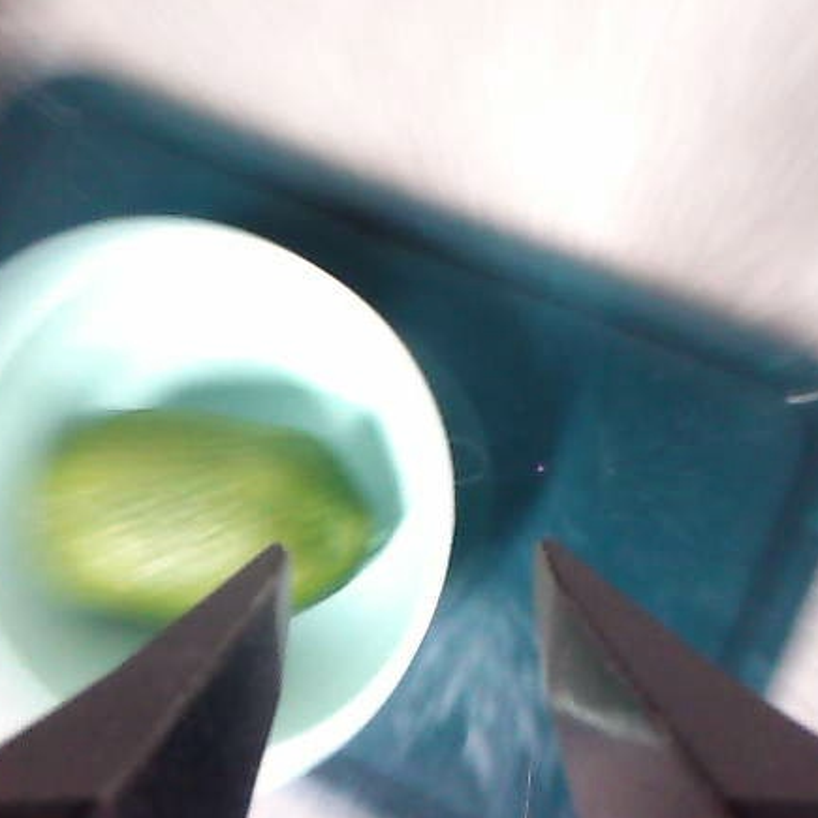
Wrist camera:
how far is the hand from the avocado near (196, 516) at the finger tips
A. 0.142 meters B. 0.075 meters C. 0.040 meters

B. 0.075 meters

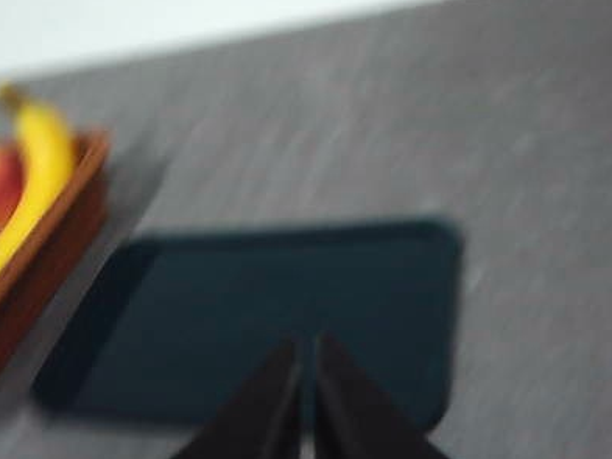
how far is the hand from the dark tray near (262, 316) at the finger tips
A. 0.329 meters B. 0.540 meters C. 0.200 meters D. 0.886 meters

A. 0.329 meters

